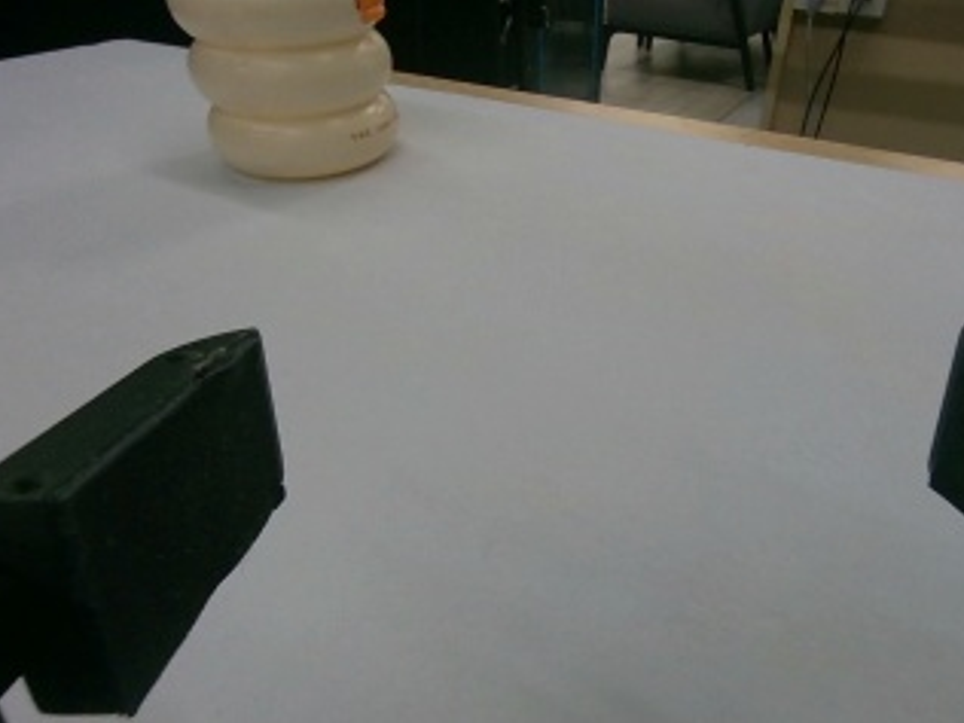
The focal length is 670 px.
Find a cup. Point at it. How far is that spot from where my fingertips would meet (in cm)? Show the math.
Where the fingertips would meet: at (609, 401), depth ~ 11.2 cm
Cup: at (294, 89), depth ~ 32.5 cm
Ahead = object depth - fingertip depth = 32.5 - 11.2 = 21.3 cm
Right of the fingertips ~ -13.8 cm
Down from the fingertips ~ -14.1 cm
Distance = sqrt(ahead**2 + right**2 + down**2) = sqrt(21.3**2 + (-13.8)**2 + (-14.1)**2) = 29.0 cm
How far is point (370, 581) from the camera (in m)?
0.16
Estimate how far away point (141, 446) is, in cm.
6.2
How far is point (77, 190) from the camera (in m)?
0.34
